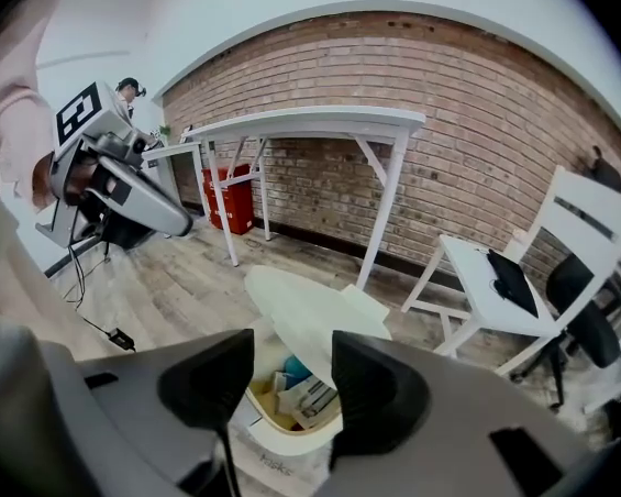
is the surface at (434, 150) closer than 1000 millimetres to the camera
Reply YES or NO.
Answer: YES
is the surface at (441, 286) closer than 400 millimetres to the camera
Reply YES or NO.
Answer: NO
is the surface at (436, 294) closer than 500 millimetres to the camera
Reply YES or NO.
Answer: NO
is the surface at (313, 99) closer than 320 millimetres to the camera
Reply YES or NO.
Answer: NO
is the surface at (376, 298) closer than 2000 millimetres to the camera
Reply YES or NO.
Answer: YES
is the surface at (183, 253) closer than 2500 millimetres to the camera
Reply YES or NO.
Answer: YES
